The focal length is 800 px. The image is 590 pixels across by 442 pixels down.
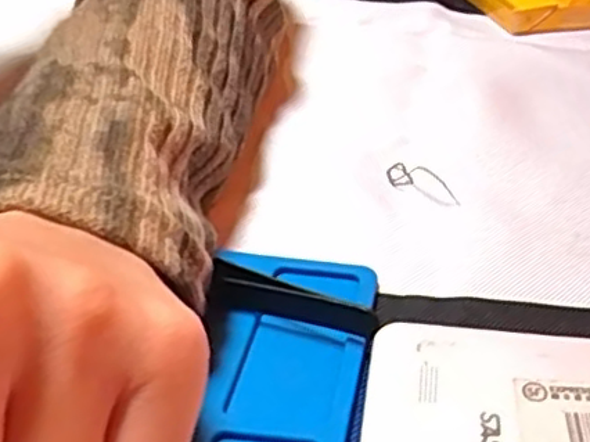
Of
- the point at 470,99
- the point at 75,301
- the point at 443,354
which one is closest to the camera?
the point at 75,301

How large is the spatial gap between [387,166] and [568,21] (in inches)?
7.11

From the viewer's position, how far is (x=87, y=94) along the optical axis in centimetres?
22.3

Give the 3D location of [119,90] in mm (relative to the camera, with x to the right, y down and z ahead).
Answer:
(-45, -34, 228)

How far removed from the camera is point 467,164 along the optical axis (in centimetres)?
29.4

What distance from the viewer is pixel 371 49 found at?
38.5 cm

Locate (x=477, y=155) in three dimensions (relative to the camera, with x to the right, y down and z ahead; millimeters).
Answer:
(69, -25, 299)

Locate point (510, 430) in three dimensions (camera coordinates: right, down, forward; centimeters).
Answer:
(4.8, 4.7, 17.2)

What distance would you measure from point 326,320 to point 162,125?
6.8 centimetres

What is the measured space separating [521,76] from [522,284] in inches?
6.16

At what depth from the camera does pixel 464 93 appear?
1.133 feet

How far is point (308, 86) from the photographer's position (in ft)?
1.15

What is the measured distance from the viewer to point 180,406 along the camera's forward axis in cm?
14.0

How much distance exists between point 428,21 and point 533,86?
0.09 m

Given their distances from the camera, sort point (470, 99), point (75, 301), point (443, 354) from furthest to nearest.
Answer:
point (470, 99) > point (443, 354) > point (75, 301)

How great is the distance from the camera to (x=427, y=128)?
0.32 metres

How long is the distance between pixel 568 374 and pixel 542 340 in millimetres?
14

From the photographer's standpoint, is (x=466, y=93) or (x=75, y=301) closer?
(x=75, y=301)

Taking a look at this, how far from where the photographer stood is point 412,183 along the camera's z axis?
28.3 cm

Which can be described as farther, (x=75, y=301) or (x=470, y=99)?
(x=470, y=99)

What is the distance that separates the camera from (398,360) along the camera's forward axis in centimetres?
19.3

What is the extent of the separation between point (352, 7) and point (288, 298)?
0.811 feet
